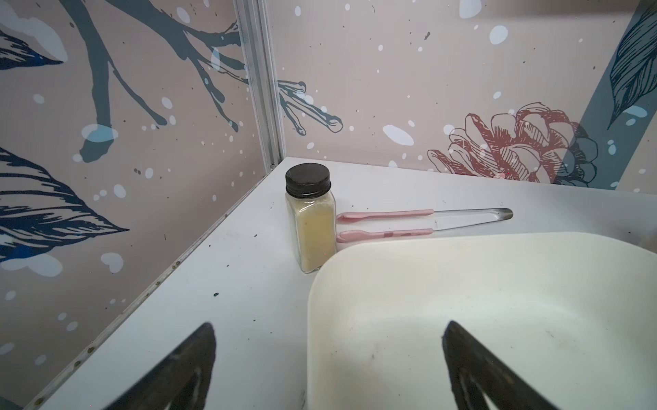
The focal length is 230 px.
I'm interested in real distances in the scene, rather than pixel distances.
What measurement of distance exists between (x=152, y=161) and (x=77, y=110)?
0.270 feet

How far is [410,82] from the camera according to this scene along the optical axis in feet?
1.338

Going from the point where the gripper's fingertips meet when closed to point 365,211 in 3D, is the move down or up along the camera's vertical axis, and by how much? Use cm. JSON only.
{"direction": "up", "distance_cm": 3.5}

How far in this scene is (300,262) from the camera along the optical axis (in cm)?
24.6

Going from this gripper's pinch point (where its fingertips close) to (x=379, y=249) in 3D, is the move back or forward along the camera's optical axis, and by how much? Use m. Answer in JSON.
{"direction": "forward", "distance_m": 0.086}

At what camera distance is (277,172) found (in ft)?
1.468

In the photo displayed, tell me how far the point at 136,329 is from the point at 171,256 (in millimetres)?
136

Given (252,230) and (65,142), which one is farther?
(252,230)

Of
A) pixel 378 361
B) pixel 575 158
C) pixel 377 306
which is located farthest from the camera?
pixel 575 158

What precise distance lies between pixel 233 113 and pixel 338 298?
365 millimetres

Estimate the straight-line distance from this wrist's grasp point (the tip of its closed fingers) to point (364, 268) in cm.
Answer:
9.5

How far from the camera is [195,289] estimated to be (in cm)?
24.5

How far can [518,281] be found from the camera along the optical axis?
189 mm

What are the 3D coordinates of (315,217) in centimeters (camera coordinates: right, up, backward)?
(-1.1, -1.5, -21.6)

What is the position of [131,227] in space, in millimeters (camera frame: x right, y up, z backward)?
(-236, -31, -277)

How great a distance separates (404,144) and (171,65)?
39.6 cm

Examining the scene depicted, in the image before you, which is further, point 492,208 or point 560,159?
point 560,159

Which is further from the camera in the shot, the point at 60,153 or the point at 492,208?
the point at 492,208

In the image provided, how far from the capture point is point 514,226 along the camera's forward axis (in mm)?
304

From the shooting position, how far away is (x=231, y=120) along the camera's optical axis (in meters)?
0.413

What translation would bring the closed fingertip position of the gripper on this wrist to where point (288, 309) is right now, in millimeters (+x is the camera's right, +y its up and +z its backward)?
(-37, -48, -127)

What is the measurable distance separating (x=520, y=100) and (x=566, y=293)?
0.324m

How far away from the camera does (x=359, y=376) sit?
17.2cm

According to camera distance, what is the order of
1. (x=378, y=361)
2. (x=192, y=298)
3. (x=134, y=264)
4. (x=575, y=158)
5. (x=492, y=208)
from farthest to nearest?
1. (x=575, y=158)
2. (x=492, y=208)
3. (x=134, y=264)
4. (x=192, y=298)
5. (x=378, y=361)

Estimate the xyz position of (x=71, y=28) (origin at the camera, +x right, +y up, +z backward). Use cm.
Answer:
(-23.2, 14.5, -20.7)

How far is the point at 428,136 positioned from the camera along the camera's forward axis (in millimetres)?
441

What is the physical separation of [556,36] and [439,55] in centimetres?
15.4
